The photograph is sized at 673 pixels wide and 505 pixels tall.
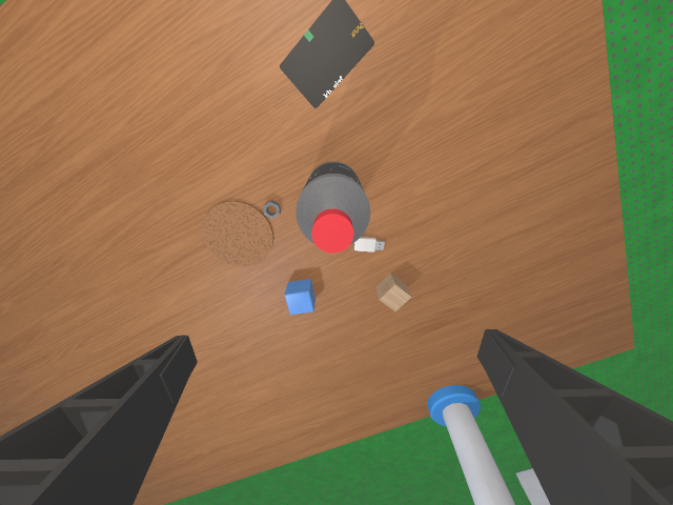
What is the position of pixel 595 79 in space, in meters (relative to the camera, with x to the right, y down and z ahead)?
(0.275, -0.183, 0.284)

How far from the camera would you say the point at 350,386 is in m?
0.480

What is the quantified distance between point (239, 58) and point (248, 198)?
14.5 centimetres

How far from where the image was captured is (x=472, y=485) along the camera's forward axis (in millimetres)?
370

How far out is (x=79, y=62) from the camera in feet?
0.902

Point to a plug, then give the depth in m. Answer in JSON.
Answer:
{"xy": [368, 244], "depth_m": 0.355}

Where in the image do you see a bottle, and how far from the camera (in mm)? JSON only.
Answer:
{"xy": [332, 198], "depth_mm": 207}

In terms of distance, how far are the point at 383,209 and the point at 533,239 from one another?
21.0 centimetres

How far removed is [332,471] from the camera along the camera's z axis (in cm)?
181.6

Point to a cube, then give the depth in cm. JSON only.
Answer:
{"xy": [300, 297], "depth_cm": 35.7}

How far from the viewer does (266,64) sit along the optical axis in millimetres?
277

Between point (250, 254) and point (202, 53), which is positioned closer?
point (202, 53)

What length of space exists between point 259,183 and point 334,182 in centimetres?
14.8

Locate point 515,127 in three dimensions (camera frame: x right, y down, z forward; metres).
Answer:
(0.203, -0.141, 0.303)

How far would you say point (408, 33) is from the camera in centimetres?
26.6

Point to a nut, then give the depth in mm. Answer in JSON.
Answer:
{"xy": [270, 214], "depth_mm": 338}

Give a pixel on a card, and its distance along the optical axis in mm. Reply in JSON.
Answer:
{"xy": [327, 52], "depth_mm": 272}

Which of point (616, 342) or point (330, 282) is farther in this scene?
point (616, 342)

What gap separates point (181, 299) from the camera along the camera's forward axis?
399 millimetres

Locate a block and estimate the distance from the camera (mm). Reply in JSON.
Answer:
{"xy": [392, 291], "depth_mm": 358}

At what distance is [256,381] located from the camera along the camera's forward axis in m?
0.473

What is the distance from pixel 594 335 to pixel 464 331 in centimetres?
21.3

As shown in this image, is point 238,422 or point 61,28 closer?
point 61,28
